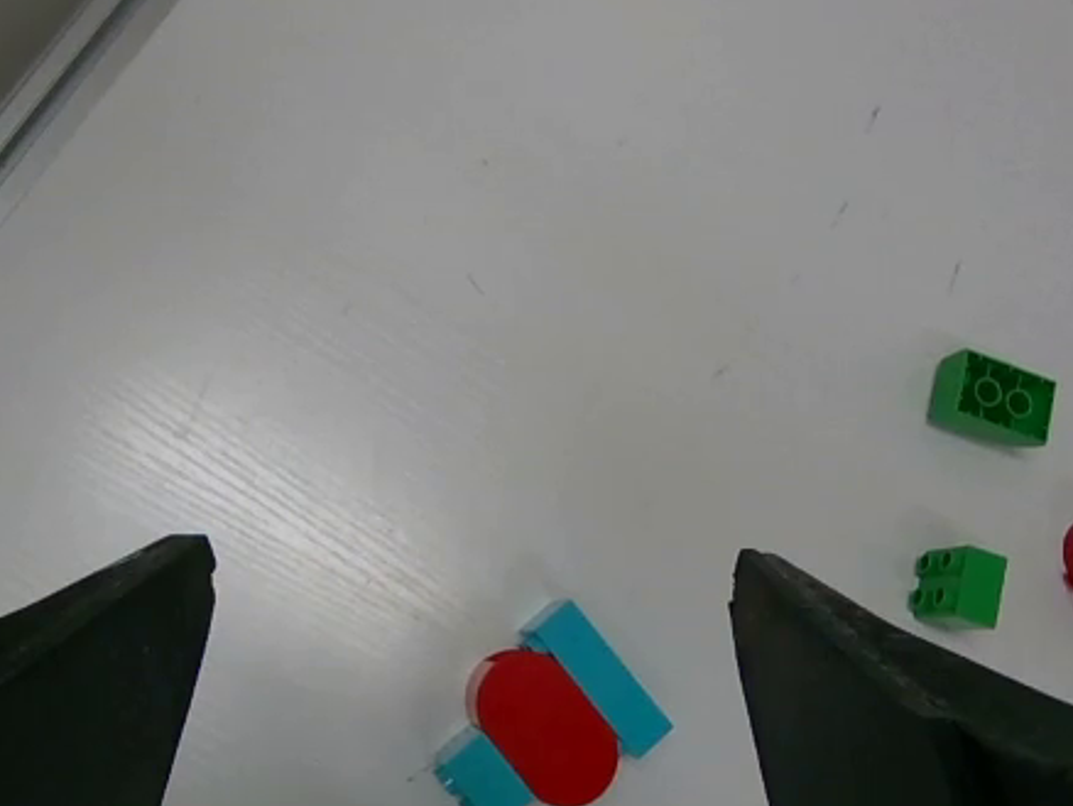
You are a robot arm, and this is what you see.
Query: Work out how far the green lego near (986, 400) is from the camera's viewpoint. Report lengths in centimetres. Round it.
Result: around 43 cm
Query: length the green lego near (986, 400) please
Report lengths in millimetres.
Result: around 52 mm
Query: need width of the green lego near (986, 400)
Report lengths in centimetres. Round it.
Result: around 4 cm
